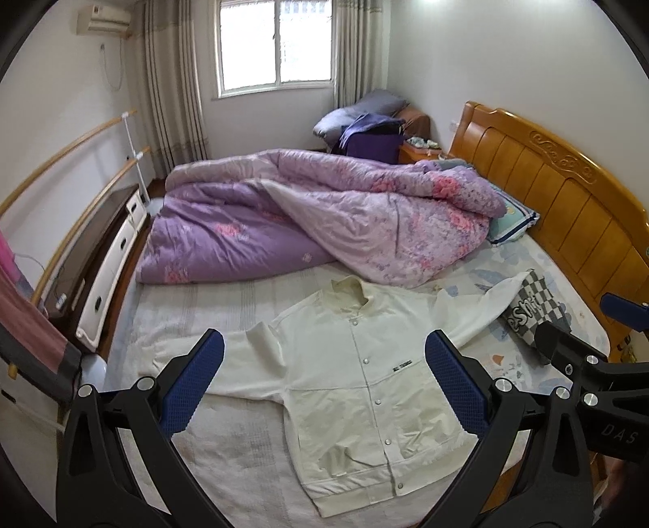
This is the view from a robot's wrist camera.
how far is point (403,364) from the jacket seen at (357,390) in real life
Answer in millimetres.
Close to 154 millimetres.
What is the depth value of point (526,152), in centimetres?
Approximately 99.6 centimetres.
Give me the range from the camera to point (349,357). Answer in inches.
Its depth is about 26.0 inches.
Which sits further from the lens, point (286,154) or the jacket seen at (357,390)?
Point (286,154) is deeper.
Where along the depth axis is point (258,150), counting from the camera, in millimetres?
It's 2785 millimetres away.
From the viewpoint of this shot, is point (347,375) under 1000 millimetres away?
Yep
